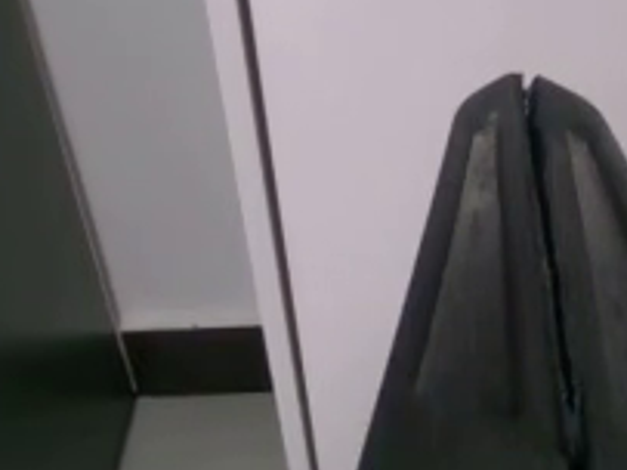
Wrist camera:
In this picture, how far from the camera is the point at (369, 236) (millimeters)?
around 373 mm
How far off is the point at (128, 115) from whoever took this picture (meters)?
around 0.667 m
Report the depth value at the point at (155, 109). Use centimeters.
around 66.4 cm
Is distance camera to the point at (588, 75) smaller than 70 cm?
yes
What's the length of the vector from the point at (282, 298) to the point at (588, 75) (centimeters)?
around 14.3 cm
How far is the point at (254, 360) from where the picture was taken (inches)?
around 31.4 in
